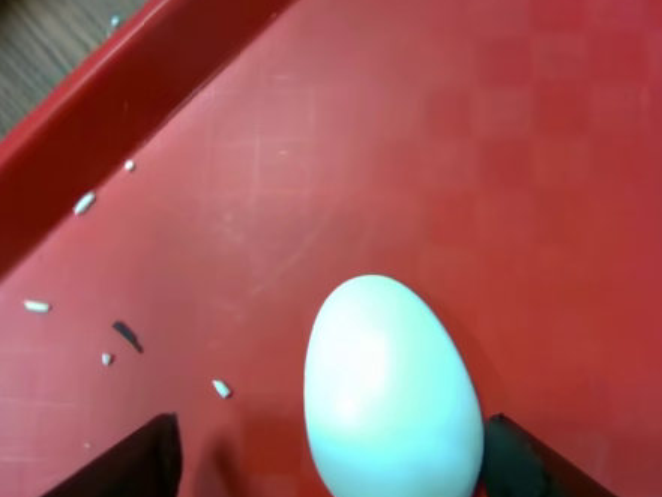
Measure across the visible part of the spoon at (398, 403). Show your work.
Actual size ≈ 3.5 cm
Edges: (303, 403), (478, 403)
Apparent size = 478 - 303 = 175 px
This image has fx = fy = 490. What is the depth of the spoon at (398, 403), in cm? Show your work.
Distance from the camera = focal length × actual size / apparent size = 490 × 3.5 / 175 = 9.8 cm
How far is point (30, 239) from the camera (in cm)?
11.7
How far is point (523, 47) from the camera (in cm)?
11.3
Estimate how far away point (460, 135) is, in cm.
11.1
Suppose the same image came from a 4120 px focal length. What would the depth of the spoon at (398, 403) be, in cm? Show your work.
Distance from the camera = focal length × actual size / apparent size = 4120 × 3.5 / 175 = 82.4 cm
